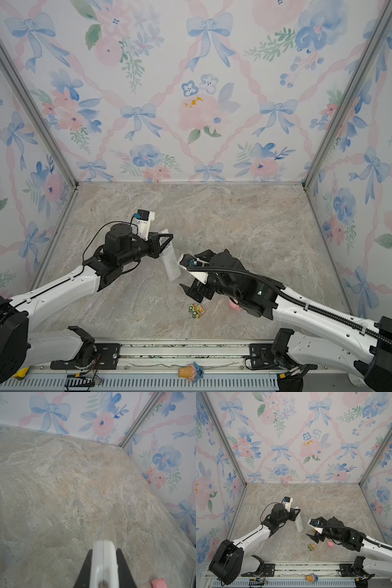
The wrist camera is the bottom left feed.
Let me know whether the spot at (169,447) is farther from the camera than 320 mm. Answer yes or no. yes
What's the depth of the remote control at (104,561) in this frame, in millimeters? Around 62 mm.
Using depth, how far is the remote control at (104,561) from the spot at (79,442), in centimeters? Roughly 53.4 cm.
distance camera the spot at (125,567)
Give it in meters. It's about 0.072 m away.
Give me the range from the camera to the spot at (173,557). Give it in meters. About 0.405 m.
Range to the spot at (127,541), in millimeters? Roughly 344 mm.
